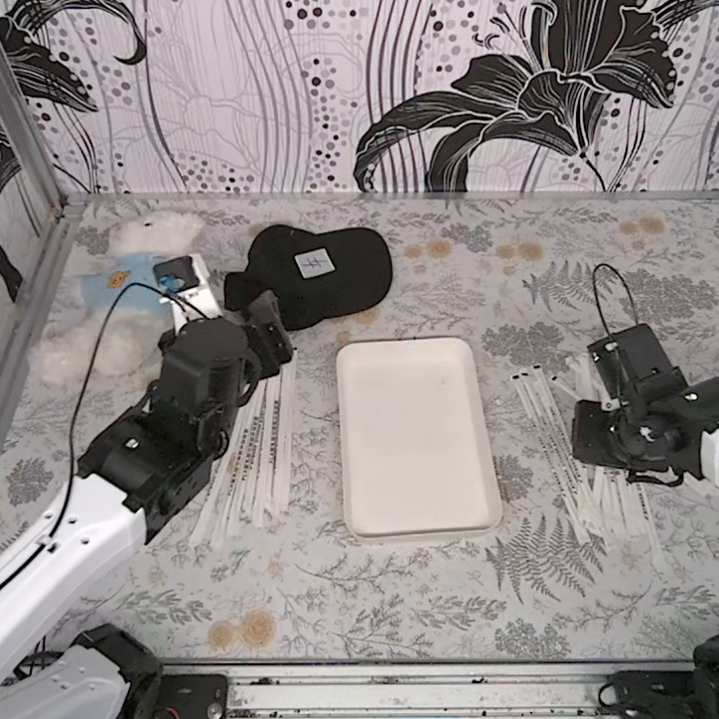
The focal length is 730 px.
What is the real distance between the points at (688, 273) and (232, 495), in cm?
76.1
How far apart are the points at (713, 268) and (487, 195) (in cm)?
37.9
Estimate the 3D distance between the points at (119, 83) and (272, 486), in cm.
64.1
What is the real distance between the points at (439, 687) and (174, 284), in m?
0.52
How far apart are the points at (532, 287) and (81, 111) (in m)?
0.75
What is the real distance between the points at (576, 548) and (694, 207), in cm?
64.3
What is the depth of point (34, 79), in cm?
108.7
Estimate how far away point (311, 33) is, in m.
1.04
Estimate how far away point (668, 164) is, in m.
1.24
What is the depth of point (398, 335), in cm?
106.7
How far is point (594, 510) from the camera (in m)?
0.88
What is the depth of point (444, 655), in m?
0.80
